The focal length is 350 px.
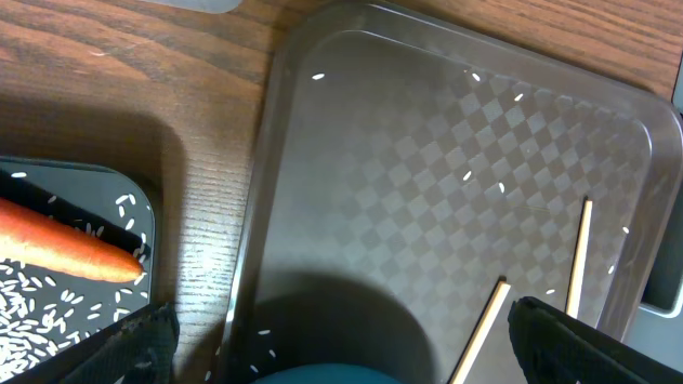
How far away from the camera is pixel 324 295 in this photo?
0.226 meters

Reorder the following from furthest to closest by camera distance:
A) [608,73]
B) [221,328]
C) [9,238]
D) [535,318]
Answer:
[608,73] → [221,328] → [9,238] → [535,318]

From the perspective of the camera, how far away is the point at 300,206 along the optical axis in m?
0.213

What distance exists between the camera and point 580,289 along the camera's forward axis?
0.875 feet

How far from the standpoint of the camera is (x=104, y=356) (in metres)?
0.068

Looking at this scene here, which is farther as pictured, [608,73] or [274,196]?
[608,73]

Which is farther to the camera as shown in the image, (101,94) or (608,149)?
(608,149)

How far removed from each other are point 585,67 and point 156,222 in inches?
11.66

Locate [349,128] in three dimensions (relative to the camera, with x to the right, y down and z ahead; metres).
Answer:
(0.004, -0.038, 0.211)

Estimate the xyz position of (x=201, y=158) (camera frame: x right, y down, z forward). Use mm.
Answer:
(-79, -19, 199)

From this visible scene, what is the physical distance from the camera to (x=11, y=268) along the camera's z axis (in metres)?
0.185

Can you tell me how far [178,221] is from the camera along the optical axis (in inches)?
7.97

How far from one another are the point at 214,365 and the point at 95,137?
151mm

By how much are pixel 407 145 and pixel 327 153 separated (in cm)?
5.1

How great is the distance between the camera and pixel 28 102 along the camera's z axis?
0.178 m

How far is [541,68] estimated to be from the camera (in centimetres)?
22.7

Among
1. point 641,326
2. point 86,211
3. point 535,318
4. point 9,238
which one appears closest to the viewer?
point 535,318

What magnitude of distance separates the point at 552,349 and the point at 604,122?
0.779ft

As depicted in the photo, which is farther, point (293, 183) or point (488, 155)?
point (488, 155)

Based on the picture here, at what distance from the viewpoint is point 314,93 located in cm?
20.3

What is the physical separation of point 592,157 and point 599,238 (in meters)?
0.064

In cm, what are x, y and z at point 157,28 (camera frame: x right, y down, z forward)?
(-9.6, -8.6, 18.3)
